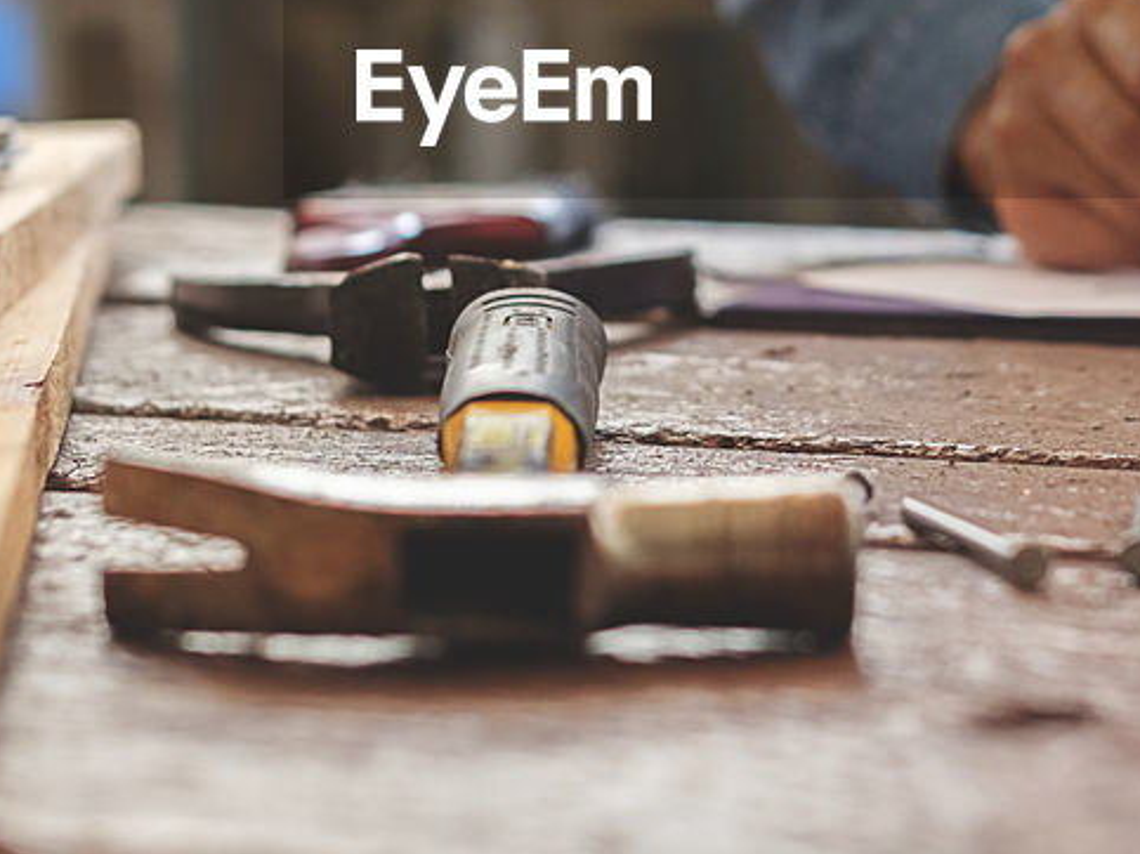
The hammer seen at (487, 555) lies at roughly 506 mm from the camera.
